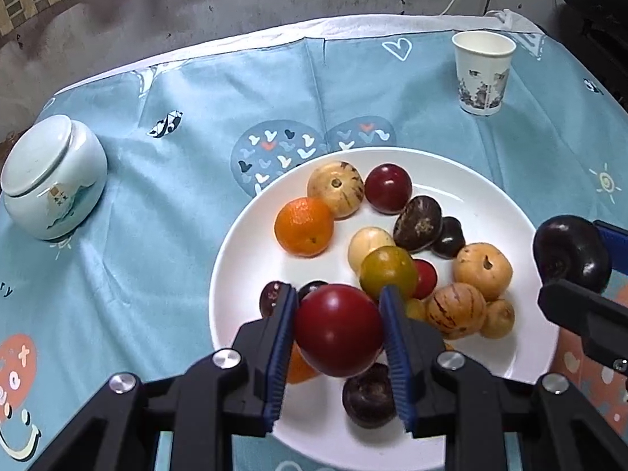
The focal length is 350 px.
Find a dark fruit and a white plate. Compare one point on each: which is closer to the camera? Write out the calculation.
Dark fruit: pixel (389, 188), depth ~ 27.4 cm
White plate: pixel (313, 425), depth ~ 19.1 cm
Comparison: 19.1 < 27.4
Answer: white plate
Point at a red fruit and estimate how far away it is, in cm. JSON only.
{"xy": [338, 322], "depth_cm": 10.2}
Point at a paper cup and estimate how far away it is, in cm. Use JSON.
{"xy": [484, 54], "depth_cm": 30.8}
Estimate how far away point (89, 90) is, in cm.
43.4
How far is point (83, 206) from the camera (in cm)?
28.7
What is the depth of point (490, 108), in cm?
35.9
